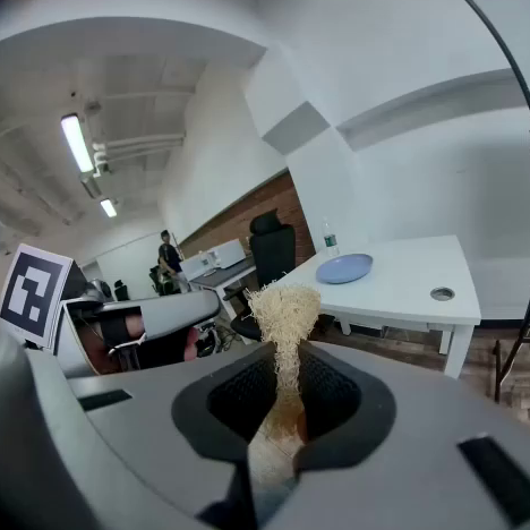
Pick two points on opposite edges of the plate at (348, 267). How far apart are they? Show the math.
Actual size ~ 23.0 cm
Opposite edges: (316, 273), (371, 264)
Size in pixels = sqrt((371 - 316)**2 + (273 - 264)**2) = 56 px
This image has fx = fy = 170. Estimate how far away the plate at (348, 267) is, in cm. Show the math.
Distance = focal length * actual size / size in pixels = 170 * 23.0 / 56 = 69.8 cm
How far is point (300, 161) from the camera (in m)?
1.030
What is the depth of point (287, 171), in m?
1.352
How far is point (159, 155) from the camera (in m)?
2.528
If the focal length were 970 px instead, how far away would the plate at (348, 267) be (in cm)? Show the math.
Distance = focal length * actual size / size in pixels = 970 * 23.0 / 56 = 398.4 cm
